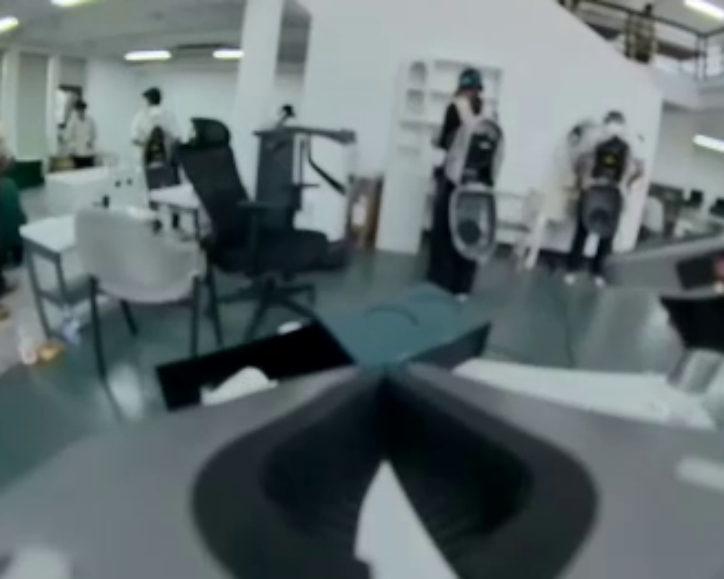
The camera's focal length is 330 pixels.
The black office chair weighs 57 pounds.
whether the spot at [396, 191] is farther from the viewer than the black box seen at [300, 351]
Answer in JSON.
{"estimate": true}

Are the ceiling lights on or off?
The ceiling lights are on.

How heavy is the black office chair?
The black office chair weighs 57 pounds.

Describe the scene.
This is a blurry, wide-angle view of a bright indoor workspace with white walls and a dark greenish floor. Several people stand in the background, some wearing bulky gear on their backs, near chairs, tables and a white shelf. Dark gripper parts fill the foreground.

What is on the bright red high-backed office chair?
The high-backed office chair is black, not red.

